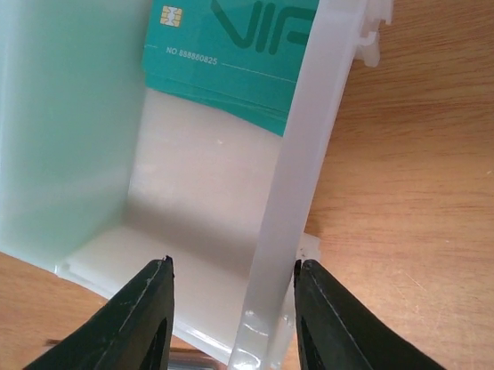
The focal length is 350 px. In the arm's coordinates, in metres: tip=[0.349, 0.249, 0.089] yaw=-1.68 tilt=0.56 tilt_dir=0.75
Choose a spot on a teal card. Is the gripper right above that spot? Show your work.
Teal card: at (230, 23)
Where the gripper would land: (236, 275)
Error right in the image ~ -0.027 m
Error up in the image ~ 0.085 m
Image right, in the arm's axes = (cos(yaw), sin(yaw)) = (cos(-1.68), sin(-1.68)) = (-0.109, -0.994)
Image up, in the arm's axes = (-sin(yaw), cos(yaw)) = (0.994, -0.109)
Move = error right * image right + error up * image up = -0.027 * (-0.109, -0.994) + 0.085 * (0.994, -0.109) = (0.087, 0.018) m
New position = tip + move = (0.349, 0.249) + (0.087, 0.018) = (0.436, 0.267) m
Length of the move = sqrt(0.087**2 + 0.018**2) = 0.089 m
Lined up (within 0.02 m)? 0.089 >= 0.02, so no
